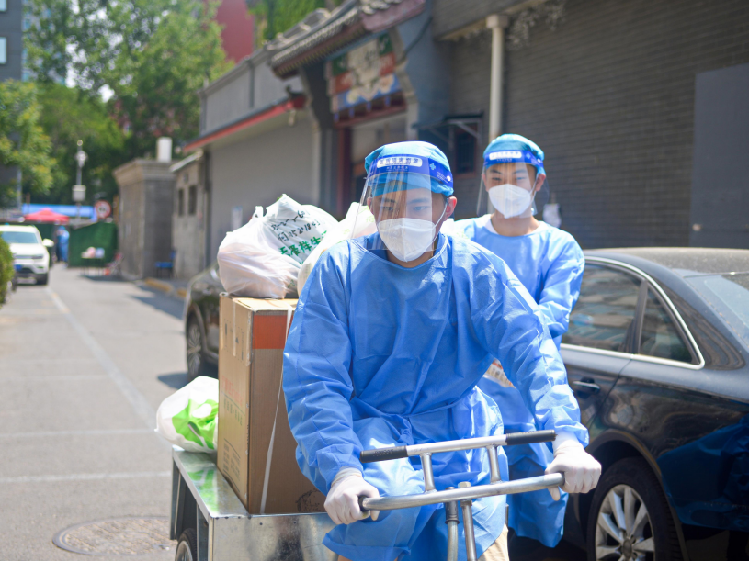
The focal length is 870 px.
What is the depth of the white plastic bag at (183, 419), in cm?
351.2
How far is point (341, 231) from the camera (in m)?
3.127
